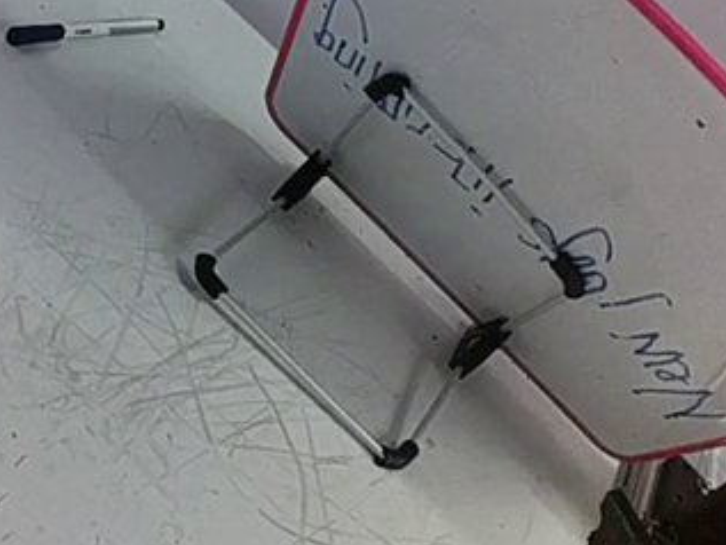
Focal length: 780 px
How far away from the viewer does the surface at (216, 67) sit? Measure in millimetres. Maybe 576 millimetres.
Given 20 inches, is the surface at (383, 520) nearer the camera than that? yes
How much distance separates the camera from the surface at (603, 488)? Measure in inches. I'd say 20.4 inches.
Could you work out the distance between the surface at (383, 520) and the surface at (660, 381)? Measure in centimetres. Around 17.0 centimetres, point to point.
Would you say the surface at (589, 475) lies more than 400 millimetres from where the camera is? yes
